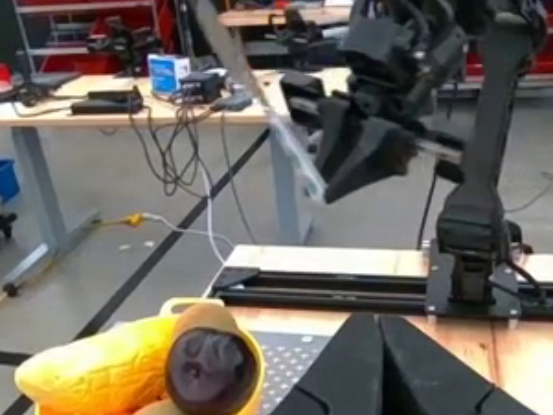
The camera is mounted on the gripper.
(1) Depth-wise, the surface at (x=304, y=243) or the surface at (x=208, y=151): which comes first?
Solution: The surface at (x=304, y=243).
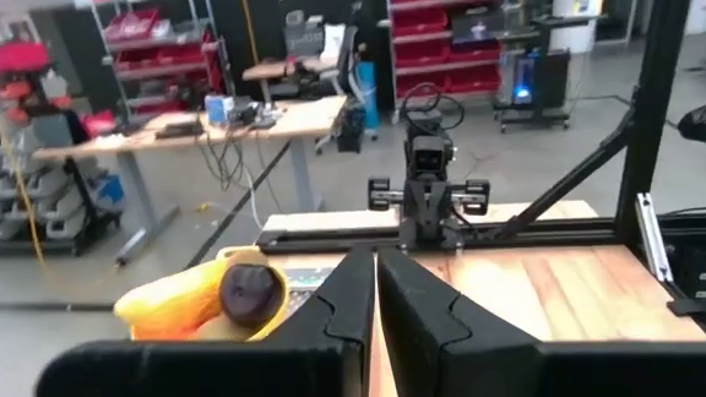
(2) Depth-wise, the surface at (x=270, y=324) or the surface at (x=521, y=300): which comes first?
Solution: The surface at (x=270, y=324).
